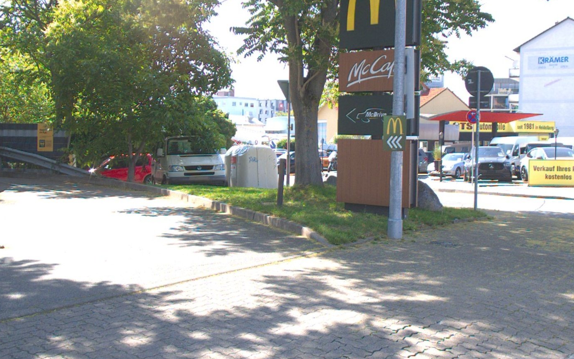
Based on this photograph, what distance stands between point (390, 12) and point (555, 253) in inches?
185

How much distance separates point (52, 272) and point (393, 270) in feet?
12.1

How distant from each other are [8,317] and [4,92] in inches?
950

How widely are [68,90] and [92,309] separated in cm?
1607

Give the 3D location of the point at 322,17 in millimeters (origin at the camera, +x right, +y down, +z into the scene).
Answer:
(673, -2923, 12627)

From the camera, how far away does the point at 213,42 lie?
2195 centimetres

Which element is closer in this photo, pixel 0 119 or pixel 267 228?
pixel 267 228

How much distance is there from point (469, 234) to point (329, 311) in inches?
215

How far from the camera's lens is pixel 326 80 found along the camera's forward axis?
15787 mm

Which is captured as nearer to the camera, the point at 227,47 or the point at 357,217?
the point at 357,217

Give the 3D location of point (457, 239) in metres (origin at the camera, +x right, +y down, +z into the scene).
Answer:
(2.53, 0.85, 9.97)

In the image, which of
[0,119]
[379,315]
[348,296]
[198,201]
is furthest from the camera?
[0,119]

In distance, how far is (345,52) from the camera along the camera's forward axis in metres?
12.5

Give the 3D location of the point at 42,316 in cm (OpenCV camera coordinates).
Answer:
(-192, 102, 528)

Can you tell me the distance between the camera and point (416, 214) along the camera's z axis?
1186cm

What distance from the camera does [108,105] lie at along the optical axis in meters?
18.8

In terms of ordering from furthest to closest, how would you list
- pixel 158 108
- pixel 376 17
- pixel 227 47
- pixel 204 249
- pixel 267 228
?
1. pixel 227 47
2. pixel 158 108
3. pixel 376 17
4. pixel 267 228
5. pixel 204 249

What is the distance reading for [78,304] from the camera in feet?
18.1

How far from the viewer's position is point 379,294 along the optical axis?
6434 mm

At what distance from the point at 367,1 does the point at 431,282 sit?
19.7 ft

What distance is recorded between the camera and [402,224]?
10.7m

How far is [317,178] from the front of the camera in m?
13.9

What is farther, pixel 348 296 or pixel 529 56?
pixel 529 56
